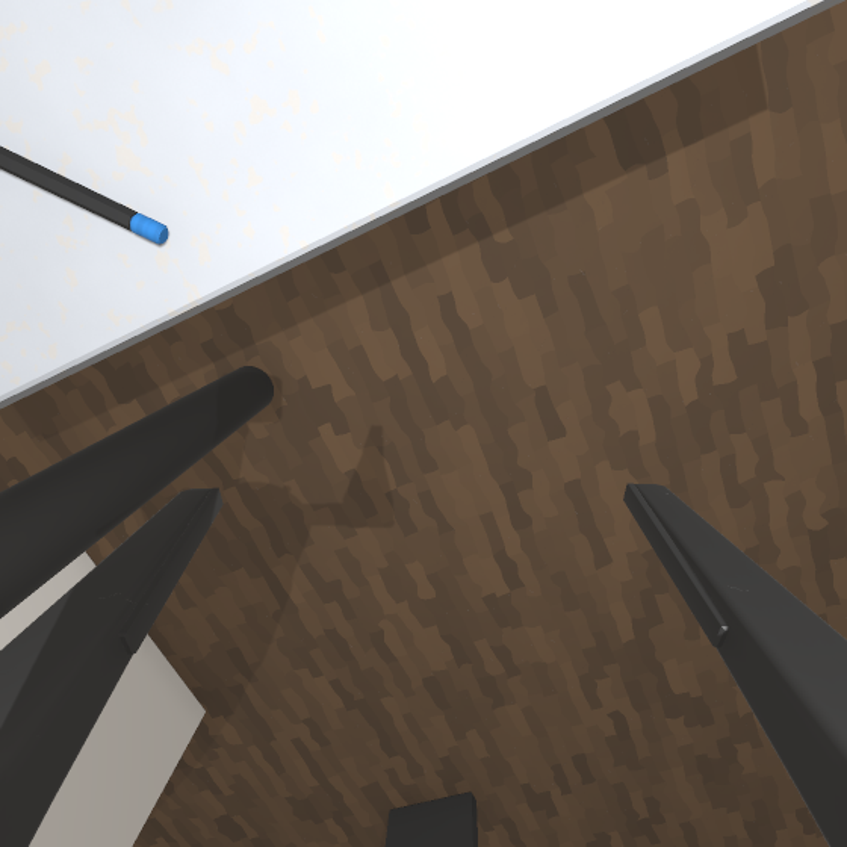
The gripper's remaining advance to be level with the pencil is 111 millimetres.
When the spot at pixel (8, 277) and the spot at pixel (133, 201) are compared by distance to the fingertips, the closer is the spot at pixel (133, 201).
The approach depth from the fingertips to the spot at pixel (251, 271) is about 110 millimetres.
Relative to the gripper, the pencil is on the left.
